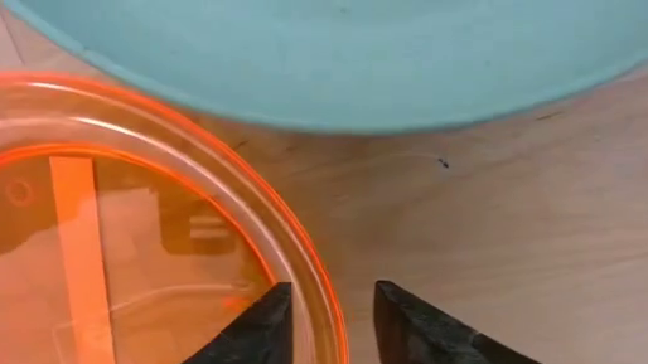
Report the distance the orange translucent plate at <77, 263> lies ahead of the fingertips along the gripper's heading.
1.9 cm or so.

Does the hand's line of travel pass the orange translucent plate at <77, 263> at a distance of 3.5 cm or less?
No

